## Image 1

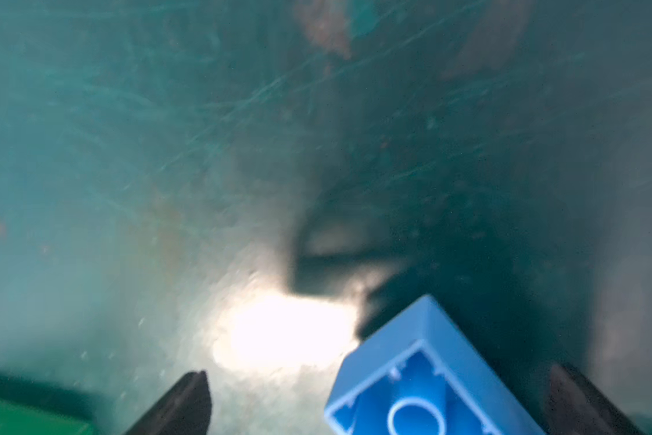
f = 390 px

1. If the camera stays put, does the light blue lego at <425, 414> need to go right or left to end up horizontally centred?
left
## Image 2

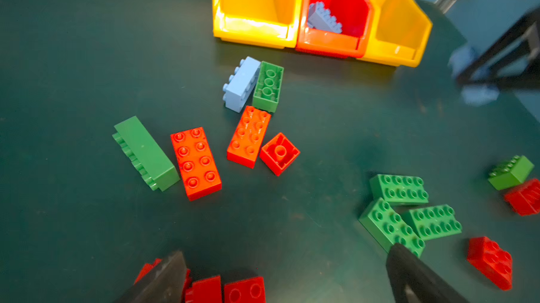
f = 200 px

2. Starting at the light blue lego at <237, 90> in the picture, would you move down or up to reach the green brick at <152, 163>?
down
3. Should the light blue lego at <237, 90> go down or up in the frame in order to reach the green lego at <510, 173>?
down
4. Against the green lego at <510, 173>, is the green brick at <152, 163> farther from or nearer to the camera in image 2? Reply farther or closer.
closer
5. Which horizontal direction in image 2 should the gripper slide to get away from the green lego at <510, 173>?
left
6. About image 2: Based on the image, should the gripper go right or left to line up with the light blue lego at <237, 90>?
left
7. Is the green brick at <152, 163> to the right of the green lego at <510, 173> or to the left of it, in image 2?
left
